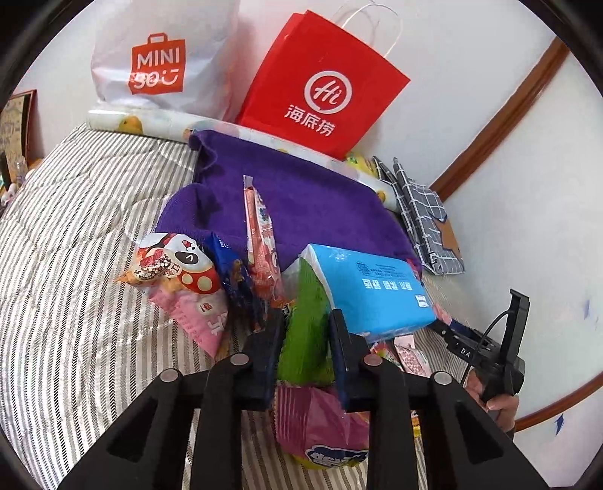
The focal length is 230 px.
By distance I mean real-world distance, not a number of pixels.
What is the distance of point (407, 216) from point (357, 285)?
0.37 m

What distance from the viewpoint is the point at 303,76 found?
29.3 centimetres

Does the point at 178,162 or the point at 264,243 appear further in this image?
the point at 178,162

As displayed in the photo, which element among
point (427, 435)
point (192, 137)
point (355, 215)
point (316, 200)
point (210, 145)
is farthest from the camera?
point (355, 215)

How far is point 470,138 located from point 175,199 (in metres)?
0.85

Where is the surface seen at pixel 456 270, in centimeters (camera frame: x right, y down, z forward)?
(38.6, 3.5, 50.6)

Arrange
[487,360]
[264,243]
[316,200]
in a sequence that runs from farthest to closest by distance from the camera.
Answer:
[316,200]
[487,360]
[264,243]

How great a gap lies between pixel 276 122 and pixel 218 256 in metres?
0.31

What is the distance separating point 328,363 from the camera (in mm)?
115

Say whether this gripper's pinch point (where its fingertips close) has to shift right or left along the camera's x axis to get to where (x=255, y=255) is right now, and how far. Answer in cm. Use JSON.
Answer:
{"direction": "left", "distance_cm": 3.5}

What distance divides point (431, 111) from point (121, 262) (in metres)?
0.72

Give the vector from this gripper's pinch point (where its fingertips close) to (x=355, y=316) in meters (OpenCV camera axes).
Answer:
(0.036, 0.009, 0.034)

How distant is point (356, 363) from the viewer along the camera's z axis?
0.08m

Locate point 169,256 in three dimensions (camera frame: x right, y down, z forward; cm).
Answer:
(-8.1, 0.0, 12.0)

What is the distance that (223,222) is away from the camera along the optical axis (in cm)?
22.8

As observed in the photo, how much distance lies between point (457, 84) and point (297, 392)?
0.74 metres

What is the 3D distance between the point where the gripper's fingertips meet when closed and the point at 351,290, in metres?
0.06

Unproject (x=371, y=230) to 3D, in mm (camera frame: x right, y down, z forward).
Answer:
(112, -45, 389)

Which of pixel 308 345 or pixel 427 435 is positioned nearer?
pixel 427 435

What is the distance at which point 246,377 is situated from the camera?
0.231 ft

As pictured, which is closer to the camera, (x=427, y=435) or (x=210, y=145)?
(x=427, y=435)

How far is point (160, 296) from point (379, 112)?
0.45 m

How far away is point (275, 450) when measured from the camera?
120 millimetres

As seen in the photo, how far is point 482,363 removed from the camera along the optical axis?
0.629 feet

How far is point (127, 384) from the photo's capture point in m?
0.10

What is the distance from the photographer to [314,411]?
100 millimetres

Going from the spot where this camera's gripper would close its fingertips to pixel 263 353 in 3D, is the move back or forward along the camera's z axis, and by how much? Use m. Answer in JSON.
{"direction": "back", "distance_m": 0.048}
